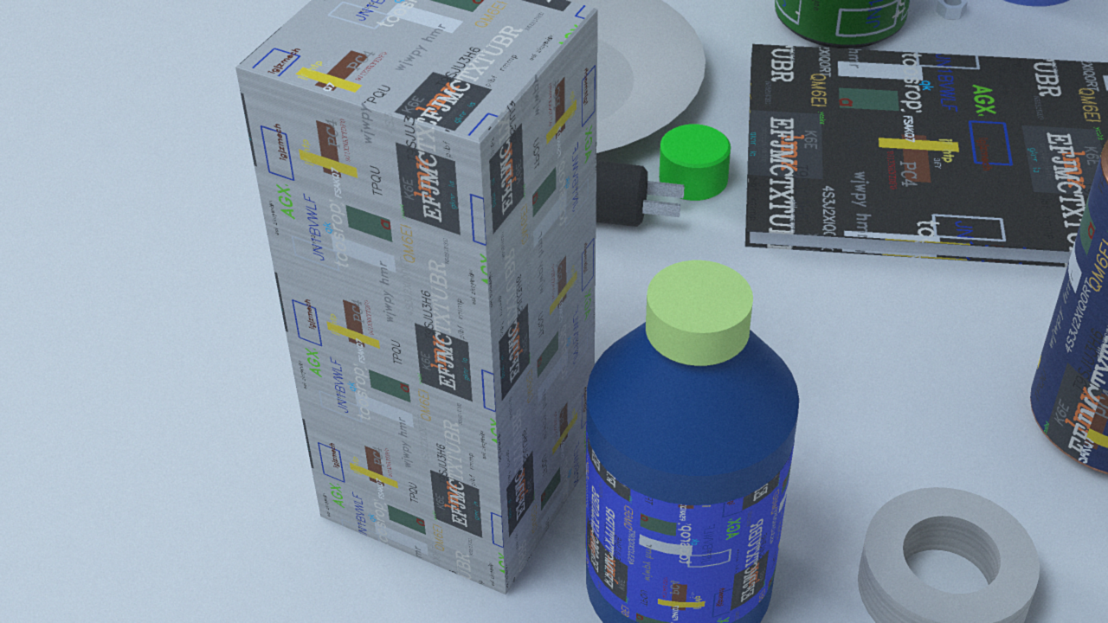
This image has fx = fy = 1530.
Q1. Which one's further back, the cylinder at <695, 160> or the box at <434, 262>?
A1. cylinder

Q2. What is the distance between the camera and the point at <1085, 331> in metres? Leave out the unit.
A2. 0.524

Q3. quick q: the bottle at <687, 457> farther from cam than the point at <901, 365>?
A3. nope

